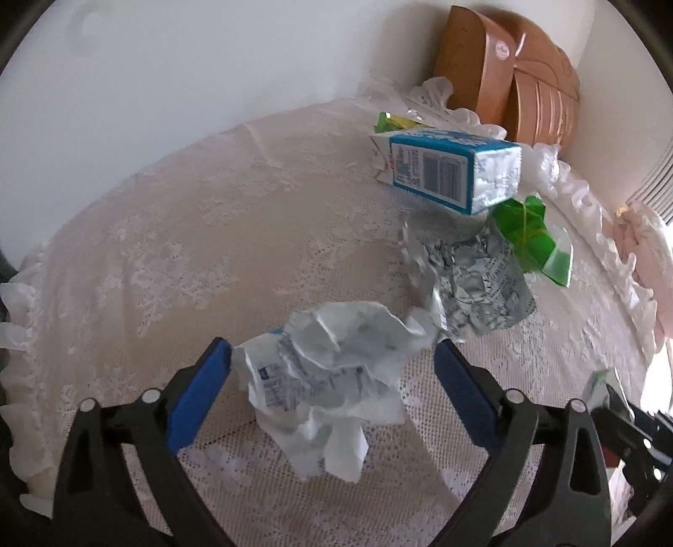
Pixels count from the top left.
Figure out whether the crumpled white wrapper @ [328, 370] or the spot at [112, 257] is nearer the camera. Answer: The crumpled white wrapper @ [328, 370].
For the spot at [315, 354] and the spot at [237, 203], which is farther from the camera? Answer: The spot at [237, 203].
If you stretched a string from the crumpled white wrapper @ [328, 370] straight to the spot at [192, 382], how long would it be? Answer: 5.3 cm.
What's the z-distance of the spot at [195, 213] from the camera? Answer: 18.7 cm.
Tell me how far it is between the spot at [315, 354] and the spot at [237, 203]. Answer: 14.6 cm.
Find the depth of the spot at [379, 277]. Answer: 16.2 cm.
